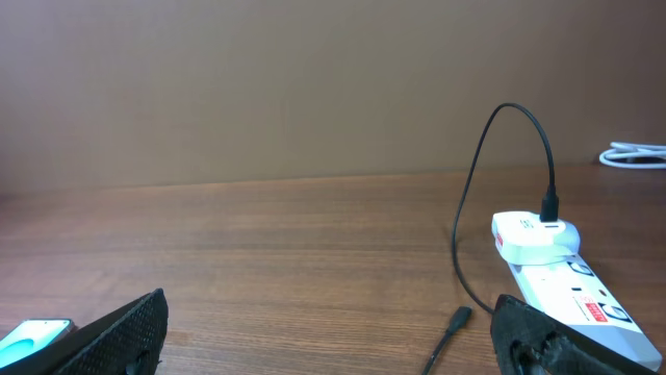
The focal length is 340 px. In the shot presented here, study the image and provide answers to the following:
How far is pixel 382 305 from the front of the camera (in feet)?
1.105

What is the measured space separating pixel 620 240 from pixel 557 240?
0.134 m

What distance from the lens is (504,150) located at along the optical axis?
57.0cm

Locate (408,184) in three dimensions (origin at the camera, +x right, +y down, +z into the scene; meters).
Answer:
(0.132, -0.003, 0.567)

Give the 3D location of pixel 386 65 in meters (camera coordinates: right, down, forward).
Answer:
(0.092, -0.196, 0.542)

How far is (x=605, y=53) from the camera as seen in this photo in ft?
1.593

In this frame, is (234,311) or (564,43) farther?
(564,43)

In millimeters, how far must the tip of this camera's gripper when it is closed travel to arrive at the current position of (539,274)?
293

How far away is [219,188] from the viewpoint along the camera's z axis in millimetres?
664

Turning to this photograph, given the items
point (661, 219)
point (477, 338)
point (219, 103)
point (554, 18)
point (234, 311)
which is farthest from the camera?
point (219, 103)

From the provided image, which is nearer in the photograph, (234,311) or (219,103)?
(234,311)

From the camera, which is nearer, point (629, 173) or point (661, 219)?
point (661, 219)

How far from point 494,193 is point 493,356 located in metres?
0.289

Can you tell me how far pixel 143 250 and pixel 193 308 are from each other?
180 millimetres

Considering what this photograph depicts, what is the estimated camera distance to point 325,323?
1.070 ft

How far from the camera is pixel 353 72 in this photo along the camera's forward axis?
0.555 metres

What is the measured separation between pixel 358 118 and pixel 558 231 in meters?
0.359

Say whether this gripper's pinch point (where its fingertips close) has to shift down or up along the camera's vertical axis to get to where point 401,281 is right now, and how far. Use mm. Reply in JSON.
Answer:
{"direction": "down", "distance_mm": 68}

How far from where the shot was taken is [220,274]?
419 millimetres

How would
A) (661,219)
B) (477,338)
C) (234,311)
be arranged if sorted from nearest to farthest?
1. (477,338)
2. (234,311)
3. (661,219)

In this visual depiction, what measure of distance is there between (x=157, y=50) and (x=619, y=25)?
2.368 ft

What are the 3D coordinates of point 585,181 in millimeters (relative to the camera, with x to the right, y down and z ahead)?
(381, -7, 498)

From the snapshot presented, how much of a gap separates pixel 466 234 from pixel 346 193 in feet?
0.697

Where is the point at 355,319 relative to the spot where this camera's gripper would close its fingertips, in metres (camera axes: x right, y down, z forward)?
(0.025, 0.093, 0.232)

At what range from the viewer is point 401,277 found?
36.9 centimetres

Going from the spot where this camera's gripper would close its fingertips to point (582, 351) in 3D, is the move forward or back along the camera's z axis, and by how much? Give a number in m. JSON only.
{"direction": "back", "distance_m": 0.032}

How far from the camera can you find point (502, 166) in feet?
1.906
